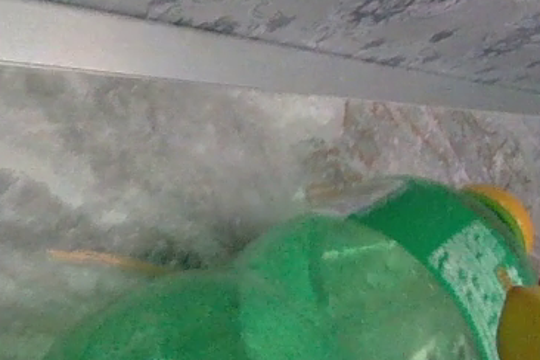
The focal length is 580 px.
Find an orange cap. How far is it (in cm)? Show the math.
Location: (493, 194)
Edge pixels: (483, 185), (533, 236)
Apparent size = √((533 − 483)² + (236 − 185)²) = 71 px
Actual size ≈ 2.1 cm
Distance from the camera = focal length × actual size / apparent size = 580 × 2.1 / 71 = 17.2 cm
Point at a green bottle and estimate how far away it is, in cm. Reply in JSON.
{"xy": [343, 341], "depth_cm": 10.3}
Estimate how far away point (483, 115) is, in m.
0.299
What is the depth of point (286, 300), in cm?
10.6
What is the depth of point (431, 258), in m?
0.123
